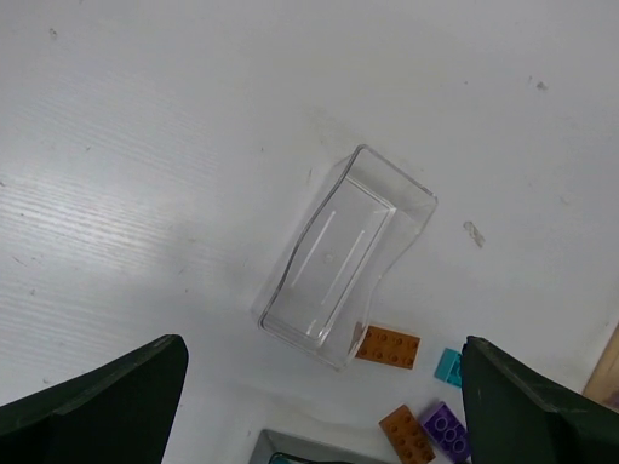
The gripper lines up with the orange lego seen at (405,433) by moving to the right.
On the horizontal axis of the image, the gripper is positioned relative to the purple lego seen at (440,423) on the left.
